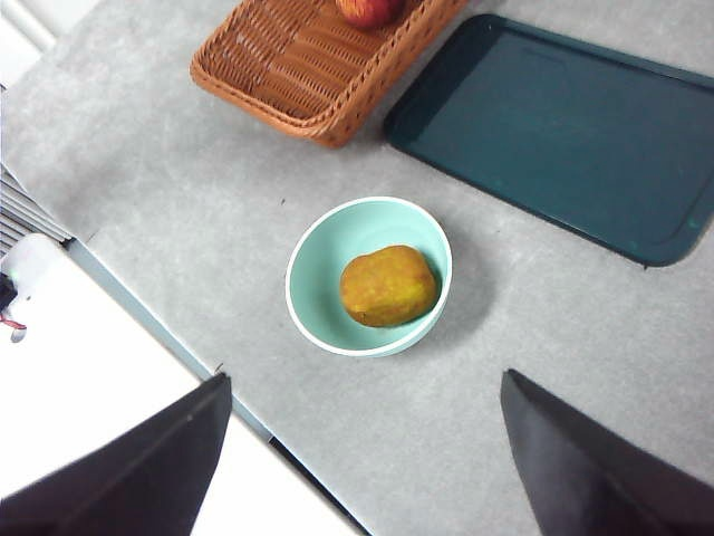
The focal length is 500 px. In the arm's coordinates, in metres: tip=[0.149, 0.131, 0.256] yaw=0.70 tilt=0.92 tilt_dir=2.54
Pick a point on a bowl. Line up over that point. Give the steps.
Bowl: pixel (316, 248)
Going straight down, the gripper lands at: (483, 486)
Error right in the picture ~ -0.105 m
Error up in the picture ~ 0.167 m
Picture right, in the arm's axes = (cos(yaw), sin(yaw)) = (cos(0.70), sin(0.70)) = (0.765, 0.644)
Picture up, in the arm's axes = (-sin(yaw), cos(yaw)) = (-0.644, 0.765)
Move = error right * picture right + error up * picture up = -0.105 * (0.765, 0.644) + 0.167 * (-0.644, 0.765) = (-0.188, 0.060) m
New position = tip + move = (0.149, 0.131) + (-0.188, 0.060) = (-0.039, 0.191) m
Length of the move = sqrt((-0.188)**2 + 0.060**2) = 0.197 m
Lined up to begin with (within 0.02 m)? 0.197 >= 0.02, so no
